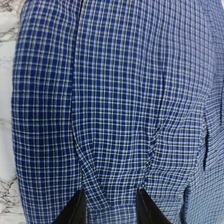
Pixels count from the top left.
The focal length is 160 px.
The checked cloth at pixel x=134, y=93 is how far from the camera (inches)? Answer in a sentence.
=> The distance from the camera to the checked cloth at pixel x=134, y=93 is 5.7 inches.
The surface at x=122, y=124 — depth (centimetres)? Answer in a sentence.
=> The surface at x=122, y=124 has a depth from the camera of 14.1 centimetres.
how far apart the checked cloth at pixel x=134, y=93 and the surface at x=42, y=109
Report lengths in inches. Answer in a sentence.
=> The real-world distance between the checked cloth at pixel x=134, y=93 and the surface at x=42, y=109 is approximately 3.2 inches.
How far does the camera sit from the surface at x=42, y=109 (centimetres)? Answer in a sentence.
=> Looking through the camera, the surface at x=42, y=109 is about 11.5 centimetres away.
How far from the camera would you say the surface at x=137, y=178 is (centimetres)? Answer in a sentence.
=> Seen from the camera, the surface at x=137, y=178 lies at a depth of 14.6 centimetres.
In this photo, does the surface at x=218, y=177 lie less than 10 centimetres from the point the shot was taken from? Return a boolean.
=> false
